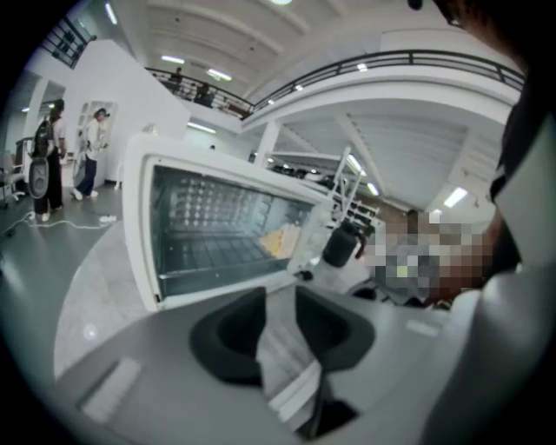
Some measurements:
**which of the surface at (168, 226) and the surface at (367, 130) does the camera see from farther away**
the surface at (367, 130)

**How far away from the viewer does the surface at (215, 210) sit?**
~40 cm

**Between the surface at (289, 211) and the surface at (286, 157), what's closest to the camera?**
the surface at (289, 211)

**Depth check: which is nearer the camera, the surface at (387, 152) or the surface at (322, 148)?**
the surface at (387, 152)

